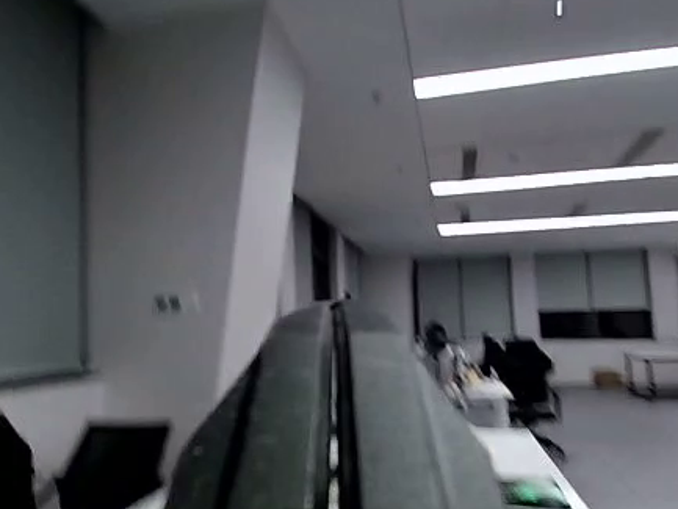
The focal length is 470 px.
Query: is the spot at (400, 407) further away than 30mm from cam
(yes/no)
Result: Yes
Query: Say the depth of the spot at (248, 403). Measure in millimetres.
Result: 67mm
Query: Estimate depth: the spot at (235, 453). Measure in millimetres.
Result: 60mm
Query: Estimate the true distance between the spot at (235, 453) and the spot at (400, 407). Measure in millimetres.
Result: 23mm
